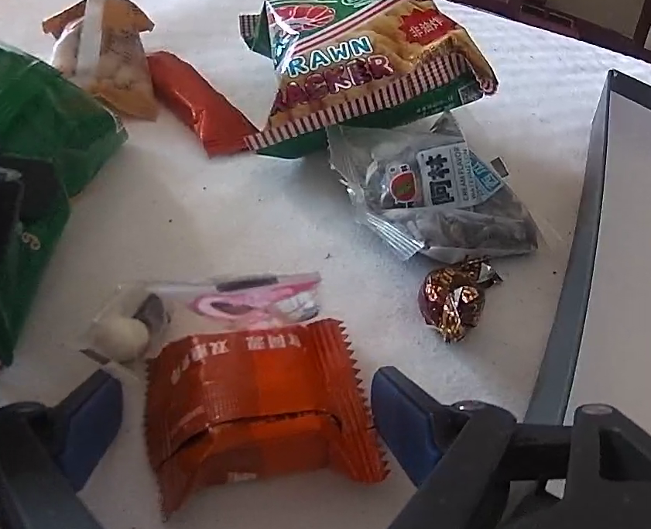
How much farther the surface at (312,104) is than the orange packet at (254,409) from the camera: 4.8 in.
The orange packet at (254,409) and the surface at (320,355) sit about 0.8 in from each other.
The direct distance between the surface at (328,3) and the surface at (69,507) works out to 9.9 in.
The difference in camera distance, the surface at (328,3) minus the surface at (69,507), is 7.7 in.
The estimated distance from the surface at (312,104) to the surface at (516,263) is 4.3 in.
